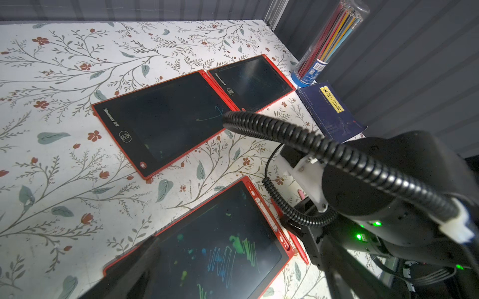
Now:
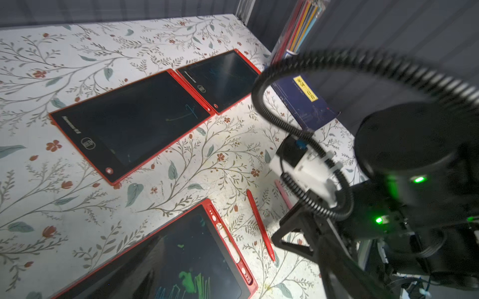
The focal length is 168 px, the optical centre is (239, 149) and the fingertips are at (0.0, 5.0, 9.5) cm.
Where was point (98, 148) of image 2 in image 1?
[134, 142]
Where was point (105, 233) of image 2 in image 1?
[136, 226]
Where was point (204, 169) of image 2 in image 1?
[231, 172]
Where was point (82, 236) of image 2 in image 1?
[116, 226]
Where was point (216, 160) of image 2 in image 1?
[242, 164]
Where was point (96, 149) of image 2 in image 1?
[132, 143]
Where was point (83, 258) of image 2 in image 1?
[116, 248]
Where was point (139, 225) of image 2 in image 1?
[168, 221]
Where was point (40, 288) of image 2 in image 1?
[76, 272]
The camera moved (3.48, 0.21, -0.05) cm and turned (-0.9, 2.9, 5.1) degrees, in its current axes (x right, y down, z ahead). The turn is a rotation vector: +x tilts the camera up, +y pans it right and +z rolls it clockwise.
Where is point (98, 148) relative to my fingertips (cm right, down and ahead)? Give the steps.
In image 1: (134, 142)
Lens distortion: small
Corrected for the turn = (134, 142) rotated by (0.9, -2.9, -5.1) degrees = (121, 149)
Parallax in x = 121 − 98 = 23 px
Pixels from centre = 121 − 239 = -118 px
Depth = (focal length × move right − pixels from centre × move ahead) / parallax = (168 × 3.48 − (-118) × (-0.05)) / 23 = (584.64 − 5.9) / 23 = 578.74 / 23 = 25.2 cm
Right of the camera = (x − centre x) × depth / focal length = (98 − 239) × 25.2 / 168 = -21.1 cm
Down from the camera = (y − centre y) × depth / focal length = (148 − 149) × 25.2 / 168 = -0.1 cm
Offset = (right, down, depth) − fingertips = (-21.1, -0.1, 25.2) − (0.0, 5.0, 9.5) = (-21.1, -5.1, 15.7) cm
If I closed now, would that point be between the fingertips? no
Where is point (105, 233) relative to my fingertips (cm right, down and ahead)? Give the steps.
In image 1: (136, 226)
Lens distortion: small
Corrected for the turn = (136, 226) rotated by (0.9, -2.9, -5.1) degrees = (132, 235)
Parallax in x = 132 − 105 = 27 px
Pixels from centre = 132 − 239 = -107 px
Depth = (focal length × move right − pixels from centre × move ahead) / parallax = (168 × 3.48 − (-107) × (-0.05)) / 27 = (584.64 − 5.35) / 27 = 579.29 / 27 = 21.5 cm
Right of the camera ≈ -17.2 cm
Down from the camera ≈ 10.2 cm
Offset = (right, down, depth) − fingertips = (-17.2, 10.2, 21.5) − (0.0, 5.0, 9.5) = (-17.2, 5.2, 12.0) cm
If I closed now, would that point be between the fingertips? no
